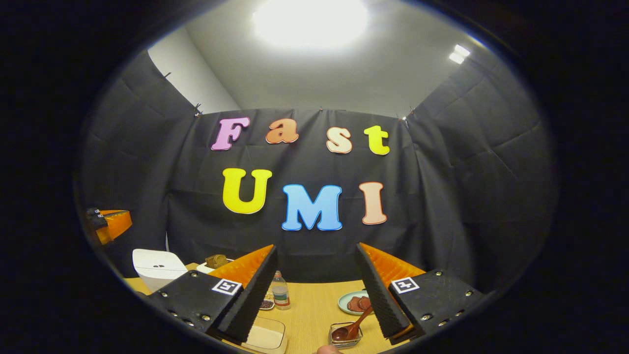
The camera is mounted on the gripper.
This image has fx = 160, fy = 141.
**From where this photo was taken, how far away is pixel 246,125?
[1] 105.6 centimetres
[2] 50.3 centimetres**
1

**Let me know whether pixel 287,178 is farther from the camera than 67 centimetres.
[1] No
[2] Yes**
2

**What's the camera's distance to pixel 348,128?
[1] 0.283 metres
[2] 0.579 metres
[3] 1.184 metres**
3

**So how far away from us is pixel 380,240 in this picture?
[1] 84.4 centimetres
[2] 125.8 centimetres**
1

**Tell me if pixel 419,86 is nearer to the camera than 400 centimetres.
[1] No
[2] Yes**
2

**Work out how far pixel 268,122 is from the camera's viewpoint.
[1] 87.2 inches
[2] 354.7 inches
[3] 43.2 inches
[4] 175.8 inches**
3

